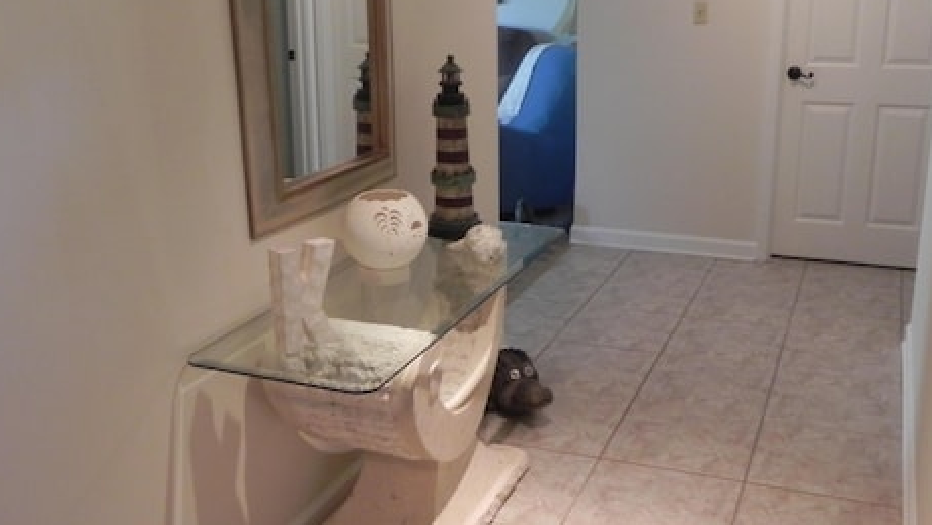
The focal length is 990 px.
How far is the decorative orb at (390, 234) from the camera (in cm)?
233.0
